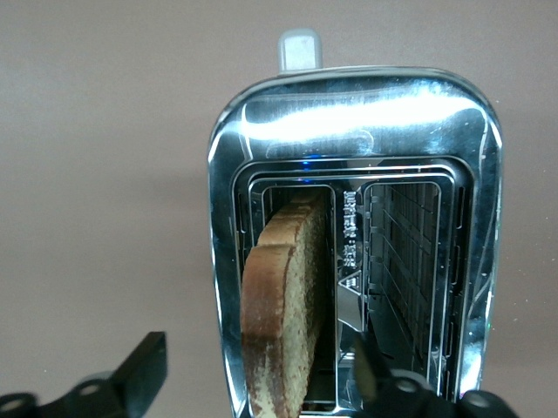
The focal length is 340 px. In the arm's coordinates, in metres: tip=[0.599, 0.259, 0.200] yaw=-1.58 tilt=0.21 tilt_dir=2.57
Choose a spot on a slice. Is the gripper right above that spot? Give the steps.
Slice: at (283, 293)
Going straight down, the gripper lands at: (260, 340)
Gap right in the image ≈ 0.014 m
Gap up in the image ≈ 0.032 m
Image right, in the arm's axes = (cos(yaw), sin(yaw)) = (cos(-1.58), sin(-1.58)) = (-0.009, -1.000)
Image up, in the arm's axes = (-sin(yaw), cos(yaw)) = (1.000, -0.009)
Move = gap right × image right + gap up × image up = 0.014 × (-0.009, -1.000) + 0.032 × (1.000, -0.009) = (0.032, -0.014) m
Target = tip + move = (0.599, 0.259) + (0.032, -0.014) = (0.631, 0.245) m
Length of the move = √(0.032² + (-0.014)²) = 0.035 m
Lined up (within 0.02 m)? 0.035 ≥ 0.02, so no
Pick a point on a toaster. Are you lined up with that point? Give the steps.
Toaster: at (398, 143)
Going straight down, the gripper lands at: (260, 340)
Gap right in the image ≈ 0.065 m
Gap up in the image ≈ 0.092 m
Image right, in the arm's axes = (cos(yaw), sin(yaw)) = (cos(-1.58), sin(-1.58)) = (-0.009, -1.000)
Image up, in the arm's axes = (-sin(yaw), cos(yaw)) = (1.000, -0.009)
Move = gap right × image right + gap up × image up = 0.065 × (-0.009, -1.000) + 0.092 × (1.000, -0.009) = (0.091, -0.066) m
Target = tip + move = (0.599, 0.259) + (0.091, -0.066) = (0.690, 0.193) m
Length of the move = √(0.091² + (-0.066)²) = 0.112 m
Lined up (within 0.02 m)? 0.112 ≥ 0.02, so no
